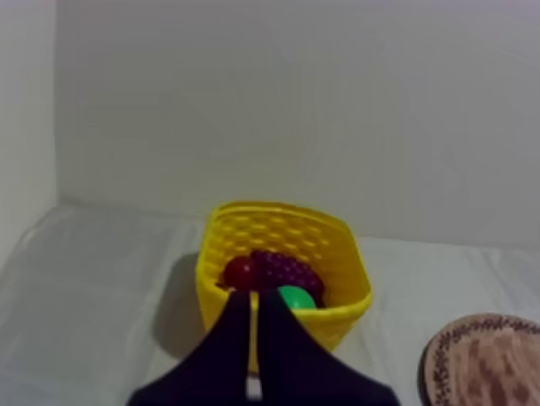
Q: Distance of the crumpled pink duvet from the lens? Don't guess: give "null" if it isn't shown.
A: null
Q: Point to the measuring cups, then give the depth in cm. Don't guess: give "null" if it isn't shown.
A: null
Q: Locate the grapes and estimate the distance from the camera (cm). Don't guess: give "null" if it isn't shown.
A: (276, 269), 57.7 cm
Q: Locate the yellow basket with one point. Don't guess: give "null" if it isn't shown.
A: (281, 231)
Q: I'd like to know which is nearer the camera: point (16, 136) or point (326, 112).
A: Looks like point (16, 136).
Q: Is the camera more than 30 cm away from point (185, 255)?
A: Yes.
